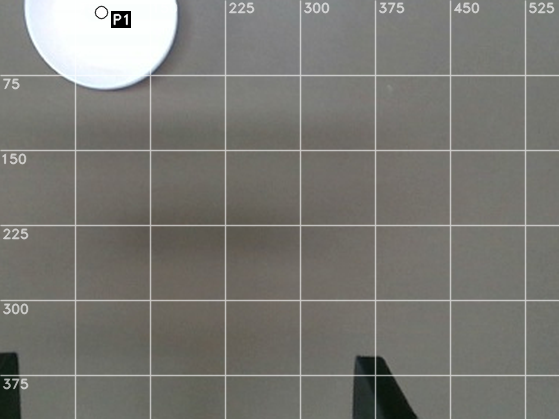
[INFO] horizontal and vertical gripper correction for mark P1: Left: 9.6 cm and up: 15.3 cm
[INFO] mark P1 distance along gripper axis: 33.7 cm
